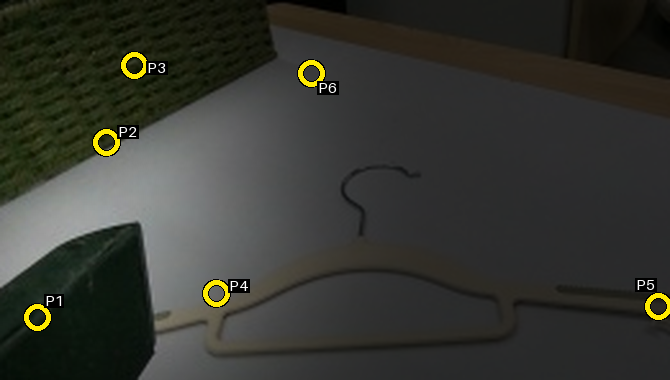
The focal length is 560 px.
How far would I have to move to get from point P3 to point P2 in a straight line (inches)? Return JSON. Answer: {"answer_in": 2.6}
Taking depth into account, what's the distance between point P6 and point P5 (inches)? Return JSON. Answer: {"answer_in": 14.0}
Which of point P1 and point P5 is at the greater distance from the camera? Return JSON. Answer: {"answer": "point P5"}
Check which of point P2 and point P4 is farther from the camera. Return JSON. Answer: {"answer": "point P2"}
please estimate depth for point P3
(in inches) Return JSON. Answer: {"answer_in": 17.8}
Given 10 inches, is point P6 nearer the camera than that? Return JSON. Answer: {"answer": false}
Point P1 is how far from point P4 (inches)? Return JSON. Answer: {"answer_in": 9.8}
